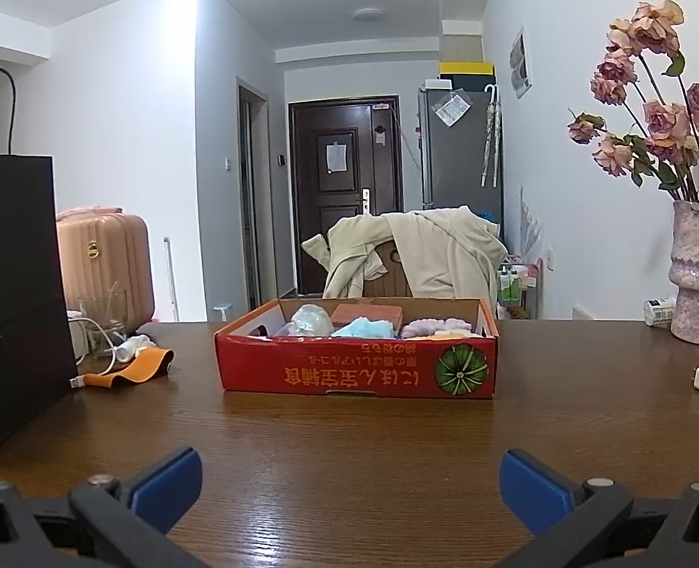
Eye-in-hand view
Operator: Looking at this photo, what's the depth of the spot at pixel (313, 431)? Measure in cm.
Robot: Roughly 45 cm
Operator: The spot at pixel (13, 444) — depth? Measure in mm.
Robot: Roughly 411 mm
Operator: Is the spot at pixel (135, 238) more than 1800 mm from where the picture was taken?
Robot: Nope
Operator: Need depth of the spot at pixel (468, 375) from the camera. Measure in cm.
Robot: Roughly 50 cm
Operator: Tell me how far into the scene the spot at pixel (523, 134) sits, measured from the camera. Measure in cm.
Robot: Roughly 237 cm
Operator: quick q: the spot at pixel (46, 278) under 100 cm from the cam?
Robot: Yep
